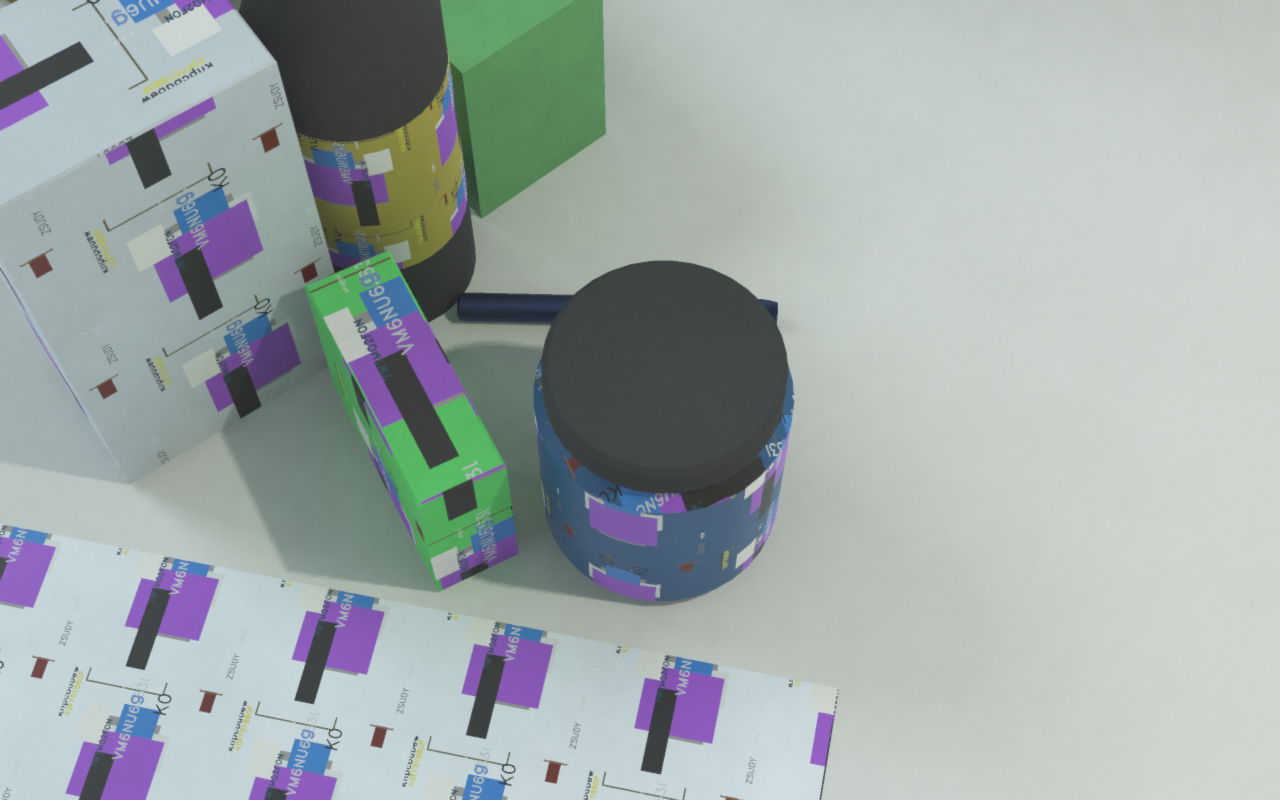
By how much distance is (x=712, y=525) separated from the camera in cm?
55.8

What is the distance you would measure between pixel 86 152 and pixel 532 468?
0.655 ft

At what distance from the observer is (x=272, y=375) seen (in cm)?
63.3

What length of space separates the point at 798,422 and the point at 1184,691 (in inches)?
6.09

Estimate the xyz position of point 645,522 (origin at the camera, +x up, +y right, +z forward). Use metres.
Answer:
(-0.036, 0.002, 0.550)

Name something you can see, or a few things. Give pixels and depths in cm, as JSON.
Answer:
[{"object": "box", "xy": [415, 419], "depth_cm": 56.5}]

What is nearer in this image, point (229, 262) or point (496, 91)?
point (229, 262)

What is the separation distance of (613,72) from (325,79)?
7.83 inches

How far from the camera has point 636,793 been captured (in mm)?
582

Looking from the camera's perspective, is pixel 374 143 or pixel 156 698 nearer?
pixel 374 143

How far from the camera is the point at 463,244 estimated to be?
644 mm

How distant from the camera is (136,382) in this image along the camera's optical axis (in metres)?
0.59

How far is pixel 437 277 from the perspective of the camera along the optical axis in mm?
640

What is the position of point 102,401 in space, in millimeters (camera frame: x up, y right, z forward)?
(0, -169, 583)

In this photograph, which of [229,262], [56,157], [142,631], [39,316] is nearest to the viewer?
[56,157]

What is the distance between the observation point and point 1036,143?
697 millimetres

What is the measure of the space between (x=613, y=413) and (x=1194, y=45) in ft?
1.05

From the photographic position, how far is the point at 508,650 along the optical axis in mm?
604
